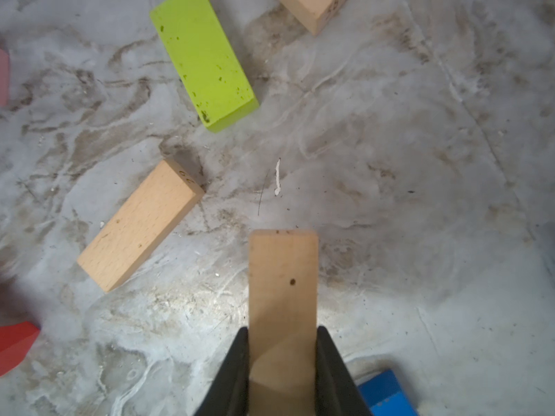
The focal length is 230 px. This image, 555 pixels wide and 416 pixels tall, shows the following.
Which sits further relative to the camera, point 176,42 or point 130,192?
point 130,192

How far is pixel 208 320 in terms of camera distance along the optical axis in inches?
5.68

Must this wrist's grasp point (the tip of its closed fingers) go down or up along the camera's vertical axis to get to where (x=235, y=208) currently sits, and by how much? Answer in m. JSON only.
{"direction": "up", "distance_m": 0.049}

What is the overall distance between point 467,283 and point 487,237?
0.086 ft

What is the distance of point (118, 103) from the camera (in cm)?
13.7

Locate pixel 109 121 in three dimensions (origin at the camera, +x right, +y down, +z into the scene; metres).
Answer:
(-0.099, -0.047, 0.139)

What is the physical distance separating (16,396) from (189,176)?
0.620 feet

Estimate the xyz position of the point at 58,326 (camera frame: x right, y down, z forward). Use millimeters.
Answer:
(-142, 72, 155)

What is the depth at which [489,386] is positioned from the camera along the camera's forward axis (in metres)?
0.133

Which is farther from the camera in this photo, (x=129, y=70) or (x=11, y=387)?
(x=11, y=387)

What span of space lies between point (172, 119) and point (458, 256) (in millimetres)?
176

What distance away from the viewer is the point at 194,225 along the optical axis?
13.9cm

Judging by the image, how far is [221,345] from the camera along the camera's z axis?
145mm

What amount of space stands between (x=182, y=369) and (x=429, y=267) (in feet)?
0.523

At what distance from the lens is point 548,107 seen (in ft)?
0.382

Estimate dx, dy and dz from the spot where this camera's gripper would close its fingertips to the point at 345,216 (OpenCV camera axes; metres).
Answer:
(0.037, -0.045, 0.036)

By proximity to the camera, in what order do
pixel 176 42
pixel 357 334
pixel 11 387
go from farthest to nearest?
pixel 11 387 > pixel 357 334 > pixel 176 42

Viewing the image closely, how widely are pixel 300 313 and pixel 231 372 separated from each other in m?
0.028

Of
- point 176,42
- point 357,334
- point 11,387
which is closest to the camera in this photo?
point 176,42

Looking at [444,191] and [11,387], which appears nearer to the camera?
[444,191]

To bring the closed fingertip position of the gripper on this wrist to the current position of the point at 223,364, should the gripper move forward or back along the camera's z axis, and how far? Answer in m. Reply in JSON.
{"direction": "back", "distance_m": 0.022}

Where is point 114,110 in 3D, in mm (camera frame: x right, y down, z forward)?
(-95, -54, 138)

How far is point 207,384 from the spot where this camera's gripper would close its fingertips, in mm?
89

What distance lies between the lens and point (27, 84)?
0.464ft

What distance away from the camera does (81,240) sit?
148 mm

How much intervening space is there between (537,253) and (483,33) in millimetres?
113

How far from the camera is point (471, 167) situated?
0.123 m
